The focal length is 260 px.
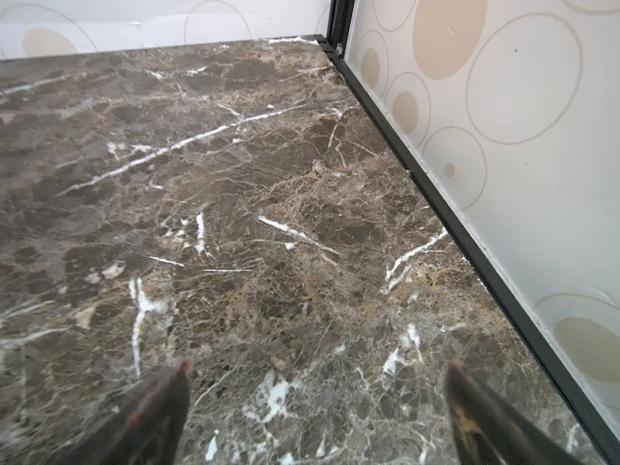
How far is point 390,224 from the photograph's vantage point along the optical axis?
0.866 ft

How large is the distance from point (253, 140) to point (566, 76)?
29.5 cm

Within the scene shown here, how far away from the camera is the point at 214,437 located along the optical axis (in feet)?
0.563

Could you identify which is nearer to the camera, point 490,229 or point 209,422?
point 209,422

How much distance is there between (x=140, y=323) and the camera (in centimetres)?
19.9

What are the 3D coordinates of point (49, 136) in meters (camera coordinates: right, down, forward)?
(-0.269, -0.094, 0.276)

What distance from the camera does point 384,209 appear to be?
0.273 metres

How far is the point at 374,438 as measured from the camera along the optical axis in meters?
0.178

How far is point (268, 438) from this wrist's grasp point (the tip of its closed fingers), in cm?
11.4

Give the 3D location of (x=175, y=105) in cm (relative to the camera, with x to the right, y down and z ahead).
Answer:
(-16.1, -14.3, 31.7)

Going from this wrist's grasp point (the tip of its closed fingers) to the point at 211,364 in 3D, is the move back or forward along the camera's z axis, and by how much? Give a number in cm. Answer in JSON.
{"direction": "forward", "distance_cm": 9.6}

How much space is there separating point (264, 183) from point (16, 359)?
21.8 cm

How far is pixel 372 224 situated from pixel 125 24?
43.6cm

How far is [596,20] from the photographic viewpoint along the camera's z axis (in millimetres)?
185

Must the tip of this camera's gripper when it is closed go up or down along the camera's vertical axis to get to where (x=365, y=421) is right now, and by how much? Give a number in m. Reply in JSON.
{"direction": "down", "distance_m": 0.074}

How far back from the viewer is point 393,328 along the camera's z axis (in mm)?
215

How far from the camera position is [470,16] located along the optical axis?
0.267m

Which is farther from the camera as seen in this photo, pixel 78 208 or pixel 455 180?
pixel 455 180

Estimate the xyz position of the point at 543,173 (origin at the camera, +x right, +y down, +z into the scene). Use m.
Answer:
(0.223, -0.053, 0.241)

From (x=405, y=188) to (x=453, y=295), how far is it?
0.116m

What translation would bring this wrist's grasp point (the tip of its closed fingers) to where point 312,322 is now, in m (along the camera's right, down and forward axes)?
(0.000, 0.019, 0.116)

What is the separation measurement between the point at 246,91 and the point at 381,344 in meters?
0.324

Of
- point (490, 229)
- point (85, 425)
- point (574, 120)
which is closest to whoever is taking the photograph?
point (85, 425)

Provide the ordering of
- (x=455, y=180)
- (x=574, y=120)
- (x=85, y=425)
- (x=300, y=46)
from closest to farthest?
(x=85, y=425) → (x=574, y=120) → (x=455, y=180) → (x=300, y=46)

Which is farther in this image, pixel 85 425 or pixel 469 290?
pixel 469 290

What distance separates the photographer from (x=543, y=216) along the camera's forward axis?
0.820 feet

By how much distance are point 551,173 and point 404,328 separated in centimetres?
19.4
